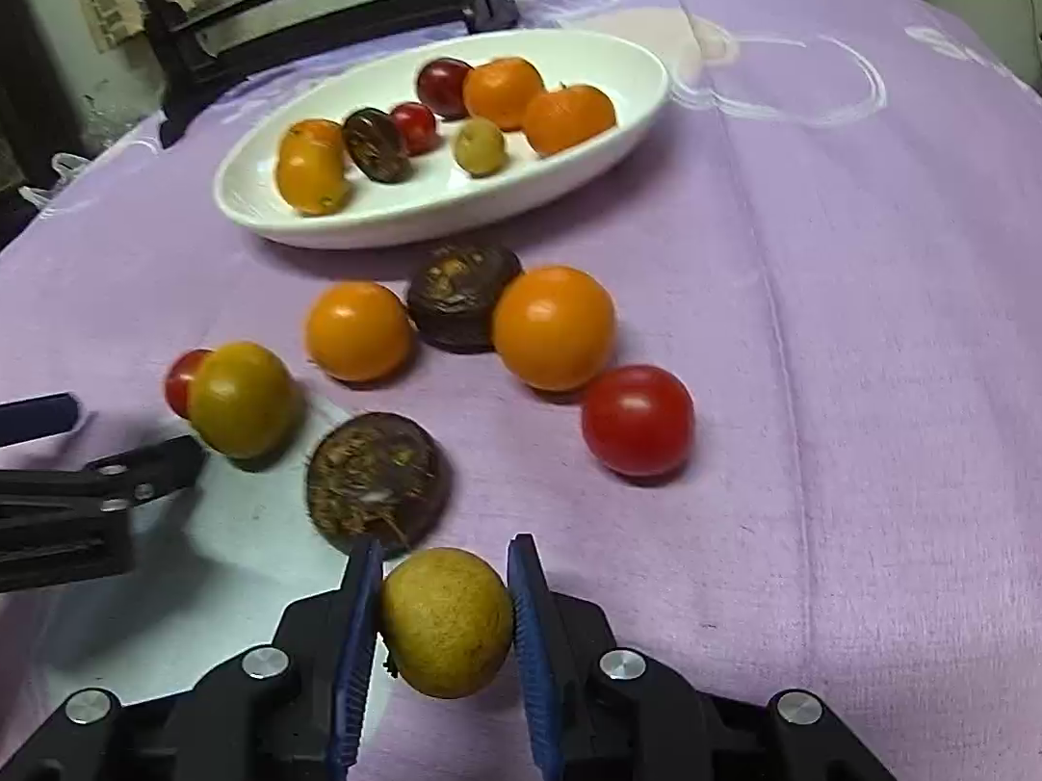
Input: If a scanner moves across this frame left to right, which of the dark brown fruit at (455, 291) or the red tomato at (637, 412) gets scanned earlier?
Output: The dark brown fruit
Input: Is the red tomato at (637, 412)'s pixel column index in the image higher than the dark brown fruit at (455, 291)'s?
Output: Yes
